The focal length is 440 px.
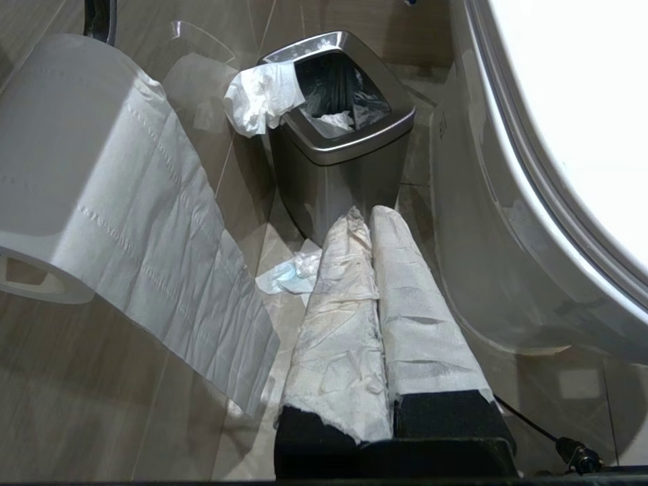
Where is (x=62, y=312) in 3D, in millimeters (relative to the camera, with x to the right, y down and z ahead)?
(-173, 46, 290)

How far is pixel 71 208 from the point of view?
0.506ft

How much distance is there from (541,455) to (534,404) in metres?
0.073

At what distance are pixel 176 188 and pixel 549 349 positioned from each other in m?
0.650

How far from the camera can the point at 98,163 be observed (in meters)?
0.166

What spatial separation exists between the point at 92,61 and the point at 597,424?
30.81 inches

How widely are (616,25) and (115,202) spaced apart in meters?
0.483

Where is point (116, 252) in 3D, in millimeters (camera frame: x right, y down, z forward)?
(-83, 4, 175)

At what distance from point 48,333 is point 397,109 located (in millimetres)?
481

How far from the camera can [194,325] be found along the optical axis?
0.267 meters

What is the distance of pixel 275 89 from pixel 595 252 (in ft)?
1.400

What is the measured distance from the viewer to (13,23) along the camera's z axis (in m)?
0.223

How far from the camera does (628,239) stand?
326 millimetres

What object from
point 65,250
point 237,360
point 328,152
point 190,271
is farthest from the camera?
point 328,152

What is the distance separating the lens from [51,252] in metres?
0.147

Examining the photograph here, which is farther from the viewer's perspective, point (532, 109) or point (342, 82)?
point (342, 82)

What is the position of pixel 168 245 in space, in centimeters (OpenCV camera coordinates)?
(-7.7, 0.1, 21.9)

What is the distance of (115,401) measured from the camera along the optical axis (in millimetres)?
369

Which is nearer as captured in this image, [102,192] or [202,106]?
[102,192]

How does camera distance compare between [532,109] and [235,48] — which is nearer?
[532,109]

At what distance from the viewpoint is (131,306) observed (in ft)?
0.628

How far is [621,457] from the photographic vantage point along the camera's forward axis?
636 millimetres

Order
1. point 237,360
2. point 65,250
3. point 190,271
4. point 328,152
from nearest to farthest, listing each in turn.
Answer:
point 65,250 → point 190,271 → point 237,360 → point 328,152
